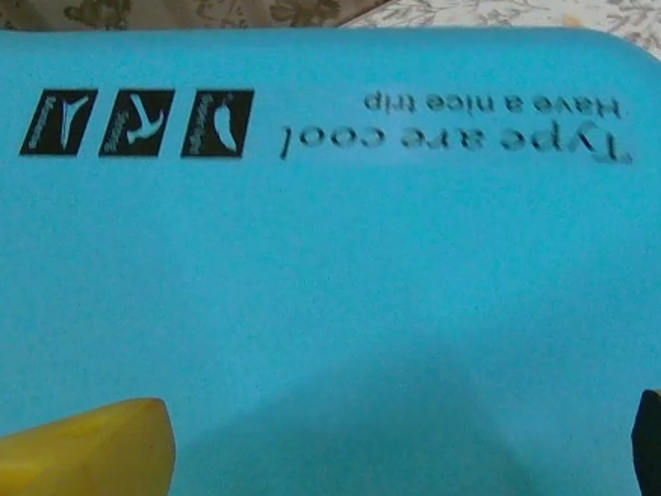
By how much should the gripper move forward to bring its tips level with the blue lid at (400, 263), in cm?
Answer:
Roughly 7.1 cm
